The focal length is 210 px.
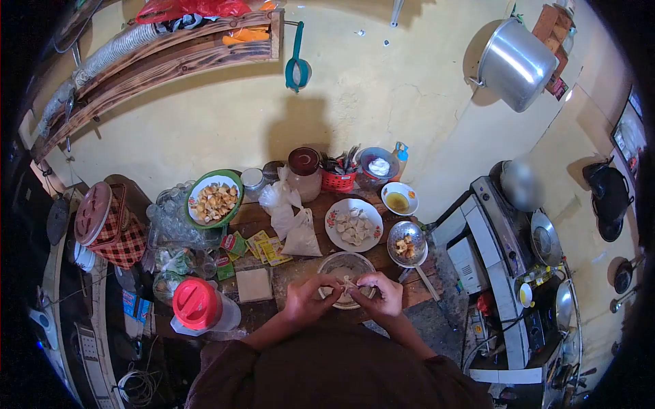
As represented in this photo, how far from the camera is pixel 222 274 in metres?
0.627

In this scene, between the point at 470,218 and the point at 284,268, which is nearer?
the point at 284,268

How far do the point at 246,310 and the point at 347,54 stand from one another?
824 millimetres

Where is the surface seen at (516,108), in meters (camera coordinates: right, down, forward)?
(0.608, -0.300, 0.440)

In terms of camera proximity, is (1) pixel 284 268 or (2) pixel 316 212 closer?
(1) pixel 284 268

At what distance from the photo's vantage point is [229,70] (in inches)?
17.11

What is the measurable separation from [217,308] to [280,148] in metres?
0.551

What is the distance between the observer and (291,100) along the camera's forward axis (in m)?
0.574

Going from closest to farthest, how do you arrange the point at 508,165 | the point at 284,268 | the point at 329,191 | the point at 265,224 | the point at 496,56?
the point at 496,56 → the point at 284,268 → the point at 265,224 → the point at 329,191 → the point at 508,165

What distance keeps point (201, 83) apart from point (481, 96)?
3.231 ft

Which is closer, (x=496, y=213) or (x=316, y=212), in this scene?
(x=316, y=212)

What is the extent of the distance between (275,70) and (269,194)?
1.297ft

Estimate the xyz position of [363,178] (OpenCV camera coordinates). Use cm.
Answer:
(12.6, -8.4, 82.4)

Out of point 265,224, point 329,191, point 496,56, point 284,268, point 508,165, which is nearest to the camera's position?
point 496,56

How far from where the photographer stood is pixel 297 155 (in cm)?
68.5

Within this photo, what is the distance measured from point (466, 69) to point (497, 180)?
93.0 cm

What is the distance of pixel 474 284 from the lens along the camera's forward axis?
4.401ft

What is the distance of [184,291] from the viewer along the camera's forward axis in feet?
1.217

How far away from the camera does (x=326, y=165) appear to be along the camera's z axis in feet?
2.483

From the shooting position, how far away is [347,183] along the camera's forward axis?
0.837 m

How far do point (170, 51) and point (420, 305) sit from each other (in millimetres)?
1945

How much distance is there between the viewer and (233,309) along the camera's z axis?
515mm

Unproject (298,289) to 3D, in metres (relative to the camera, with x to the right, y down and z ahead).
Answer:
(-0.051, 0.138, 0.299)
